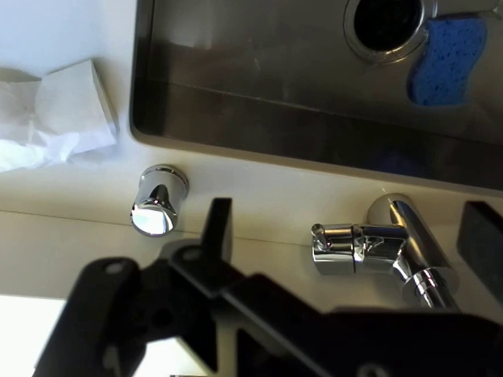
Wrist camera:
<question>In the real world, how long is the chrome cap?
(a) 70 mm
(b) 48 mm</question>
<answer>a</answer>
<question>Planning a pinch grasp on the chrome cap: how wide is it?
(a) 74 mm
(b) 41 mm
(c) 22 mm
(d) 12 mm</question>
<answer>b</answer>
<question>distance the chrome cap at (159, 200) and the handle at (322, 240)
(a) 278 mm
(b) 151 mm
(c) 82 mm</question>
<answer>b</answer>
<question>how far away is the chrome cap from the camera in this shot
(a) 85 mm
(b) 365 mm
(c) 41 mm
(d) 176 mm</question>
<answer>b</answer>
